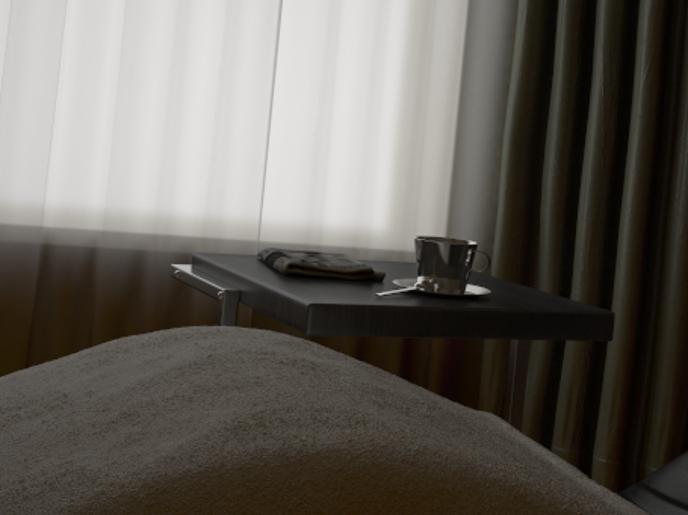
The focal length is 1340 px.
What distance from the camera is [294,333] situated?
2957mm

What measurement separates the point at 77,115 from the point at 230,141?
324mm

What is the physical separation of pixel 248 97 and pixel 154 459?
184 centimetres

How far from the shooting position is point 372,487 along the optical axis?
3.53 feet

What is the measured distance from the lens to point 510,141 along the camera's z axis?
2933 mm

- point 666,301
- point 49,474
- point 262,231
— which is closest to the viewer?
point 49,474

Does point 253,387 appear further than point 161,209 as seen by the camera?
No

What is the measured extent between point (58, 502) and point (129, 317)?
6.00ft

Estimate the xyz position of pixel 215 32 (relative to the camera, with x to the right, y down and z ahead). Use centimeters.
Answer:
(-28, -48, 285)

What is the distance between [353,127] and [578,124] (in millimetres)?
495

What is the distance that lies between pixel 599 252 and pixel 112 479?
1902mm

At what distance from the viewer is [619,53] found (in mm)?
2792

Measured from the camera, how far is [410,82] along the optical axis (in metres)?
2.97

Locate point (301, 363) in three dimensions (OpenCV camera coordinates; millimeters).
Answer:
(-44, 109, 1419)

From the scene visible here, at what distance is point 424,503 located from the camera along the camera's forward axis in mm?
1085

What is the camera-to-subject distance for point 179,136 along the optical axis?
2.83 meters

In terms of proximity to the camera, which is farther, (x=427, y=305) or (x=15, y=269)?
(x=15, y=269)

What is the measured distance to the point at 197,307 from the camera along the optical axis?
2877 mm

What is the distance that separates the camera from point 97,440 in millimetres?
1197

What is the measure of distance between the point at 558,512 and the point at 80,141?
6.08 ft

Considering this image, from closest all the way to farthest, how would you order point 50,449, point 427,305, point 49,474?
point 49,474 → point 50,449 → point 427,305

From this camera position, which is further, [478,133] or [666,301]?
[478,133]

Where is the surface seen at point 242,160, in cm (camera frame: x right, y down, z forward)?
(-22, -21, 288)
